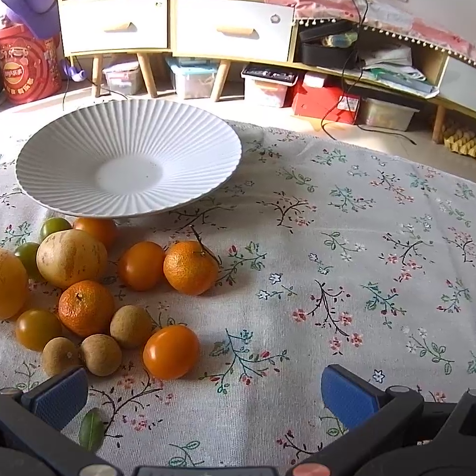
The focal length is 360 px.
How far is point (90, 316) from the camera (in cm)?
21.3
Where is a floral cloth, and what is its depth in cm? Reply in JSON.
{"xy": [400, 271], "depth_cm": 27.6}
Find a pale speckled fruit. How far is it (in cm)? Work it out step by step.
Pixel: (130, 326)
Edges: (117, 341), (146, 311)
Apparent size = √((146 − 117)² + (341 − 311)²) = 42 px
Actual size ≈ 2.6 cm
Depth = focal length × actual size / apparent size = 360 × 2.6 / 42 = 22.3 cm
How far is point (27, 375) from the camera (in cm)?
20.9
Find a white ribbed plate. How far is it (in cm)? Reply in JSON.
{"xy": [122, 157], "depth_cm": 34.9}
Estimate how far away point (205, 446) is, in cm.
18.6
